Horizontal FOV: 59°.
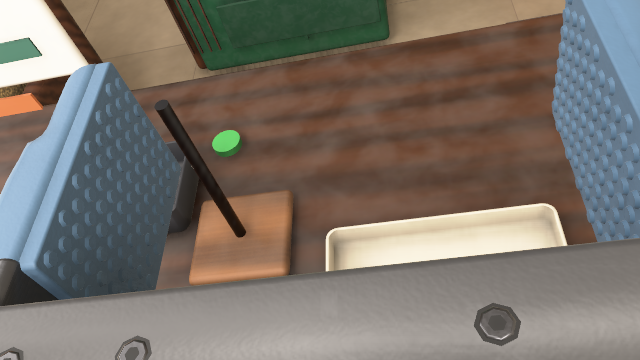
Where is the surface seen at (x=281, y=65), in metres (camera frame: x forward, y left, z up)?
(0.651, 0.044, 0.132)

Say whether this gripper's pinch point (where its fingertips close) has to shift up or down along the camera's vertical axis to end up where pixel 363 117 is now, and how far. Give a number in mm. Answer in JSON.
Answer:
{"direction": "up", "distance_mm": 42}

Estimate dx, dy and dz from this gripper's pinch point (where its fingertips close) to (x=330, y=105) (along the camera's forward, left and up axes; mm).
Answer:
(462, -6, 57)

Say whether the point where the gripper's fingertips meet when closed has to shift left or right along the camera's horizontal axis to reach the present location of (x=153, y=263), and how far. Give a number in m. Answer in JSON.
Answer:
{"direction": "left", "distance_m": 0.043}

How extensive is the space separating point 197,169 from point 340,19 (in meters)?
1.62

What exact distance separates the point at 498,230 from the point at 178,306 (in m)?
0.41

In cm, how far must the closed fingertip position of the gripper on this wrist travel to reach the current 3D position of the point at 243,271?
36.5

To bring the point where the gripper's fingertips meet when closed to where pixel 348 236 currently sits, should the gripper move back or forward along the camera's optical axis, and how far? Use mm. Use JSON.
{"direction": "forward", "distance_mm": 340}

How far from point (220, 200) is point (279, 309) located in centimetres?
39.4

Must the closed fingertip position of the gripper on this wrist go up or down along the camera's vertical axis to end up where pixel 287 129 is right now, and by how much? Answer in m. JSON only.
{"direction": "up", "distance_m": 0.031}

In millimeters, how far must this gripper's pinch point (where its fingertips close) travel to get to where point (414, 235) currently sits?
350

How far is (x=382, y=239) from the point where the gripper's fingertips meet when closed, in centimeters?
35.1

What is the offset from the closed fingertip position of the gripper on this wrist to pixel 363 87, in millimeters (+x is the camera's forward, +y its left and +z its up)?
(467, -41, 77)

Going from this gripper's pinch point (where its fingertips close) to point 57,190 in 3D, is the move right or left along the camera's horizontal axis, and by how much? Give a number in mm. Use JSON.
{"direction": "left", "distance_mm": 52}

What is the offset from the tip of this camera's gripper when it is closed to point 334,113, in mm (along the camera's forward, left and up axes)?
(453, -10, 47)

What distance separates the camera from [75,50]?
20.30 inches

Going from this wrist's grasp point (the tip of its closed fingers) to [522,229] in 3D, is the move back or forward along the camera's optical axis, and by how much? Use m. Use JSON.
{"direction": "forward", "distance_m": 0.319}

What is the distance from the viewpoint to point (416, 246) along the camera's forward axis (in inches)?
18.15

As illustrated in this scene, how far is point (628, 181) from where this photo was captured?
90 millimetres

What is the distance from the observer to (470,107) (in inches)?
21.45
